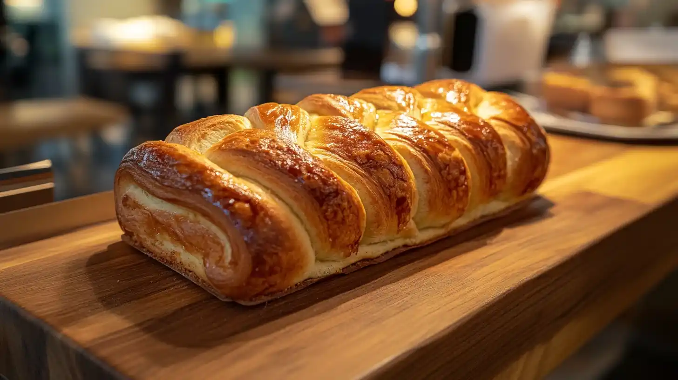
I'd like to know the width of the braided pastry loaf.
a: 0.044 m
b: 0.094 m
b
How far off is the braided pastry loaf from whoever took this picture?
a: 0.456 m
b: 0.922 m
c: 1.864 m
a
